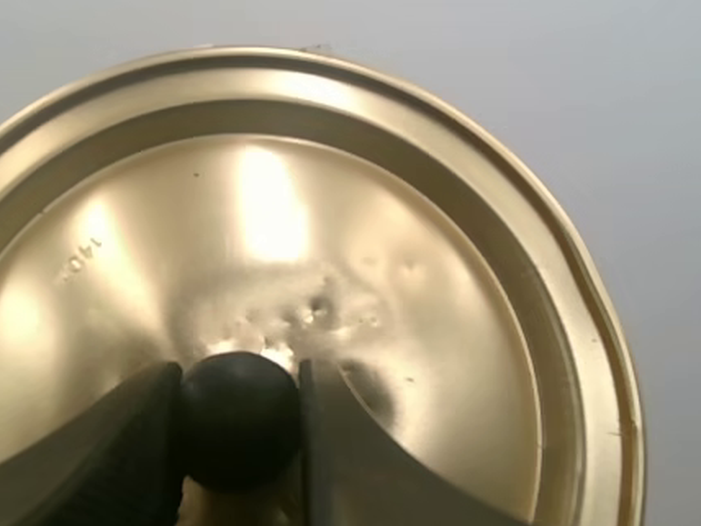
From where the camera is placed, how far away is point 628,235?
1.356 ft

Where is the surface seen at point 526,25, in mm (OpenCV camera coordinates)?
(107, -144, 385)

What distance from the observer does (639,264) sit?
417 millimetres

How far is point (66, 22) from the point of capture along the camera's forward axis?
34.4cm

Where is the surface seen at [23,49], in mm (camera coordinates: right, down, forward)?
(-185, -121, 342)

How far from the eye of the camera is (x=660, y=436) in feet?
1.43

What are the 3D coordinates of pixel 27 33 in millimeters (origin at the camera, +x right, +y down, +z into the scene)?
(-183, -130, 341)

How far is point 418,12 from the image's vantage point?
0.37 m

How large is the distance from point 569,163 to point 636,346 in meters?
0.13

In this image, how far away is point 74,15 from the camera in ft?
1.13

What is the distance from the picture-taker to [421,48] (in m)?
0.38

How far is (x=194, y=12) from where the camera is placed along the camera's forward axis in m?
0.35

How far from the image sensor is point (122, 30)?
349 millimetres
